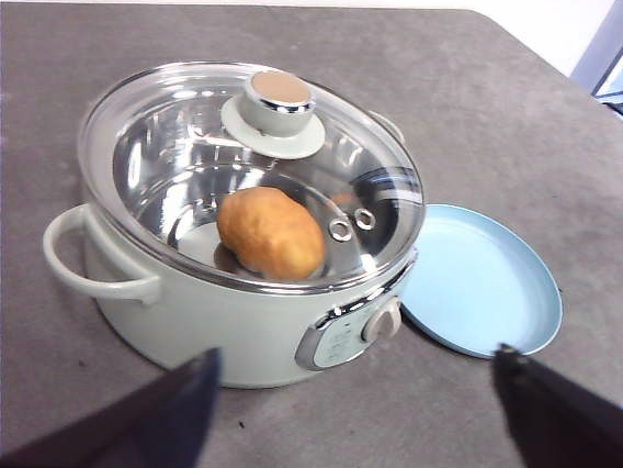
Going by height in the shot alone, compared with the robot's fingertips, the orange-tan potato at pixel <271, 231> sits higher.
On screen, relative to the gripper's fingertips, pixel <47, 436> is lower.
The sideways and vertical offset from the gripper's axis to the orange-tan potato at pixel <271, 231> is 6.4 centimetres to the left and 3.6 centimetres down.
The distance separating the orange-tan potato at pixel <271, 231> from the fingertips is 24.5 centimetres.
